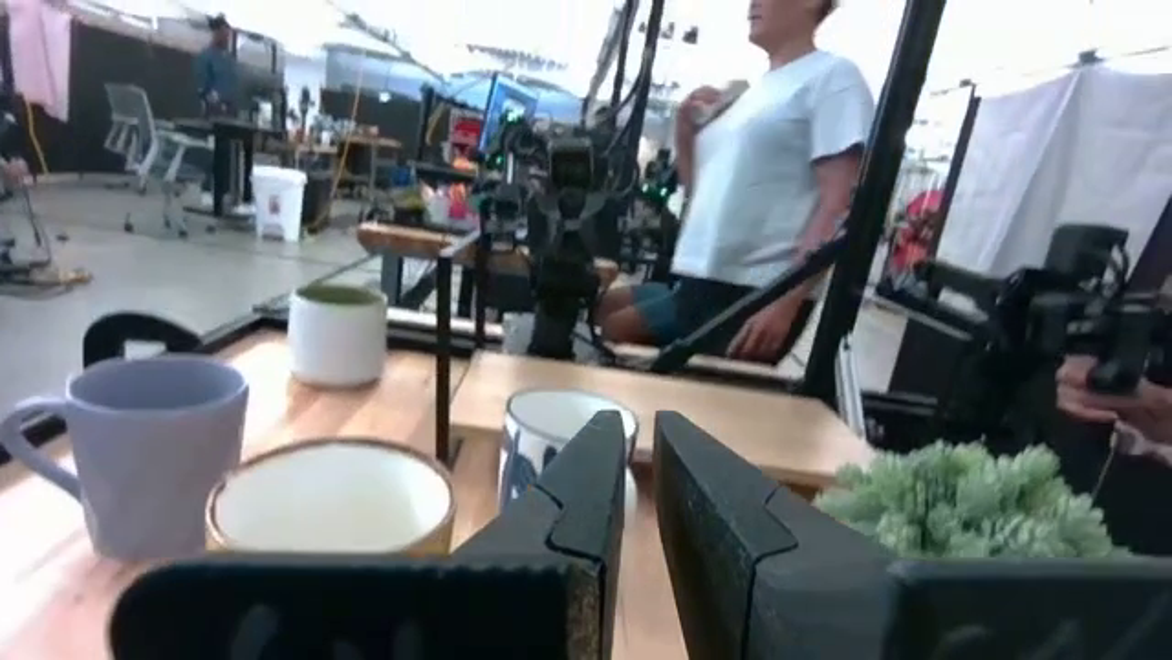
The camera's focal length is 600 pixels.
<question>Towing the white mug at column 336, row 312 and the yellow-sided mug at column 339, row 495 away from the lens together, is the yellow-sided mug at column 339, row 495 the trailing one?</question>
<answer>yes</answer>
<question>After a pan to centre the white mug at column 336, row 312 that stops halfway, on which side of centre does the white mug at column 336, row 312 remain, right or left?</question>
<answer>left</answer>
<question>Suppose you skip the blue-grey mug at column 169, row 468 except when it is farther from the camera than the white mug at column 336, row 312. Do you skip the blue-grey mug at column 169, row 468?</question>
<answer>yes</answer>
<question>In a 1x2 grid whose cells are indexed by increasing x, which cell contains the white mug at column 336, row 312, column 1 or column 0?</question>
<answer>column 0</answer>
